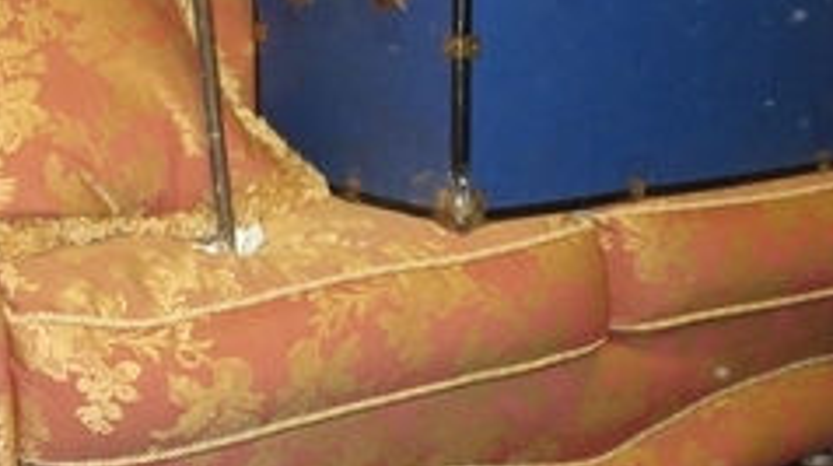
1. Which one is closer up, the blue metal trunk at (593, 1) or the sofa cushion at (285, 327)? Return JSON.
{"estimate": "sofa cushion"}
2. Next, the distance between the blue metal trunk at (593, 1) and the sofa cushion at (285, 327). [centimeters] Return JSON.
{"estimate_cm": 60.5}
